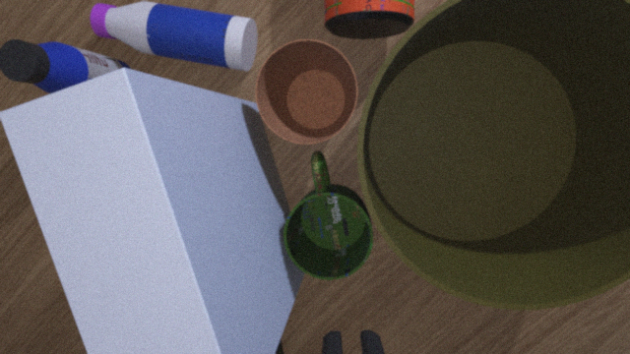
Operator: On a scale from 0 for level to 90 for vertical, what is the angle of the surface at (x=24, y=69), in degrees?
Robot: 0°.
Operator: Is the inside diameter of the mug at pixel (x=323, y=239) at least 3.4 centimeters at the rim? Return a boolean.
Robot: True
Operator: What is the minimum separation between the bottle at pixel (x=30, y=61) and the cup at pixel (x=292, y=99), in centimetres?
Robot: 14.5 centimeters.
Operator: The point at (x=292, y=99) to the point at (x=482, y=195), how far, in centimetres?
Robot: 20.1 centimeters.
